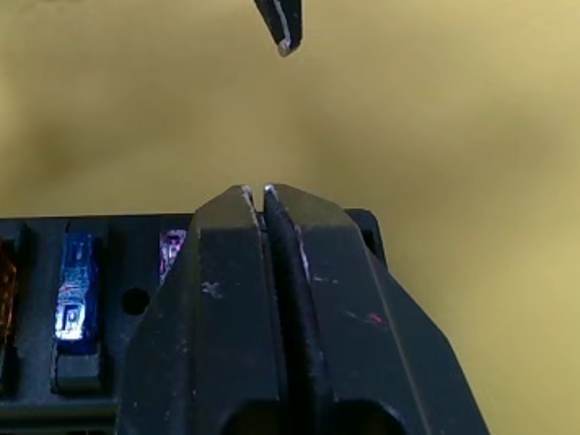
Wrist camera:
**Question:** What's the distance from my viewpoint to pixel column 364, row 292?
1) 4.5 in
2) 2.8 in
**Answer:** 2

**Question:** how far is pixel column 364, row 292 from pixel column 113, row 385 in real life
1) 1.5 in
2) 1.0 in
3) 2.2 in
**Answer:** 3

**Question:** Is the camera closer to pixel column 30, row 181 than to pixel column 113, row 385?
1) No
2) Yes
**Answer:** 1

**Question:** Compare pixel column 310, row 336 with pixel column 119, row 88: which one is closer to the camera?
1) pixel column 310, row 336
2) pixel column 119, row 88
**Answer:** 1

